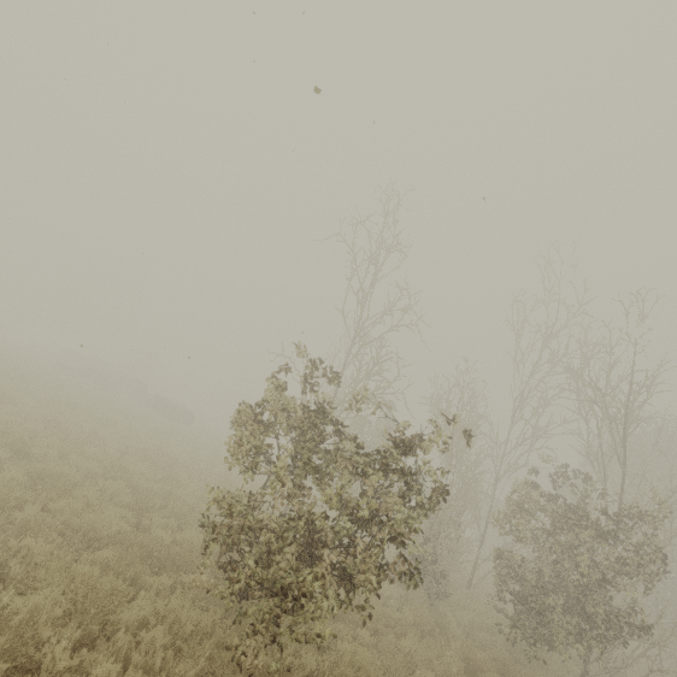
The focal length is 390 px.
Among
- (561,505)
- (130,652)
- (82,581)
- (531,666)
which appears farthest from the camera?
(561,505)

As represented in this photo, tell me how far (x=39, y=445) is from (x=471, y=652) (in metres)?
12.2

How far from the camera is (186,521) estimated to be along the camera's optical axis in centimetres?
1018

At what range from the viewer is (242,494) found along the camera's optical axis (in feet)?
20.3

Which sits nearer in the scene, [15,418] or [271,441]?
[15,418]

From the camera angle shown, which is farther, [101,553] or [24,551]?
[101,553]

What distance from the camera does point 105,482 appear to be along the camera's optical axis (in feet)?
31.9

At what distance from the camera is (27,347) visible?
34.7 metres

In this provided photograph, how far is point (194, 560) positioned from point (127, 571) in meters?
1.58

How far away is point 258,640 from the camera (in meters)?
4.91

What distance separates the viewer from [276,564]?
17.4 feet

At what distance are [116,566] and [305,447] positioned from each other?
3.78 m

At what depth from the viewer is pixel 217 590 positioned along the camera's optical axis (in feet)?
18.4

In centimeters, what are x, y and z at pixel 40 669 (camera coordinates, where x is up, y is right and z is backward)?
(-388, -347, -449)

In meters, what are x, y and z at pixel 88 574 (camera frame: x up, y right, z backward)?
(-3.39, -3.56, -5.53)

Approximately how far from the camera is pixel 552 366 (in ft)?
57.1

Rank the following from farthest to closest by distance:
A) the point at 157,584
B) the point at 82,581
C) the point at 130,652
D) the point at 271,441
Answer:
the point at 271,441 → the point at 157,584 → the point at 82,581 → the point at 130,652

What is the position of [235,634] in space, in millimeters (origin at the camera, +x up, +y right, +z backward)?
(-4657, -1599, -5934)

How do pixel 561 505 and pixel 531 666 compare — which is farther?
pixel 561 505

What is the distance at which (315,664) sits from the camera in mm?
6092

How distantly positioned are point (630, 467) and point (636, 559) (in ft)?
68.7

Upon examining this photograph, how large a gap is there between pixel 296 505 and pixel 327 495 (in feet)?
2.82
